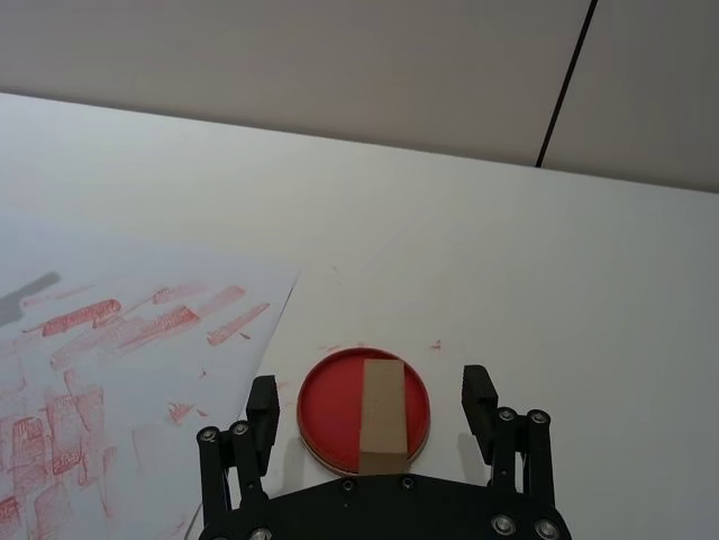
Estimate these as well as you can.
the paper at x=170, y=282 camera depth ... 283 millimetres
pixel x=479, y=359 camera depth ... 243 millimetres
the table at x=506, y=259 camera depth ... 300 millimetres
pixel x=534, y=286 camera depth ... 283 millimetres
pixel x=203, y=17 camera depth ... 371 millimetres
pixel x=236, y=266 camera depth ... 295 millimetres
